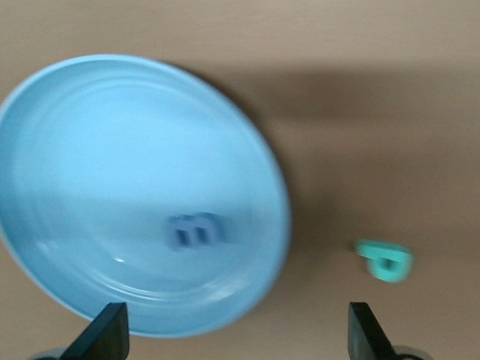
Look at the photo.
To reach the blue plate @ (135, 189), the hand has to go left.
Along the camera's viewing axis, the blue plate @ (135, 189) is 10.0 inches out.
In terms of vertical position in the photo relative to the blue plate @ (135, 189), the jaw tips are further down.
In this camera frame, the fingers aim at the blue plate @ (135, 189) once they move up.
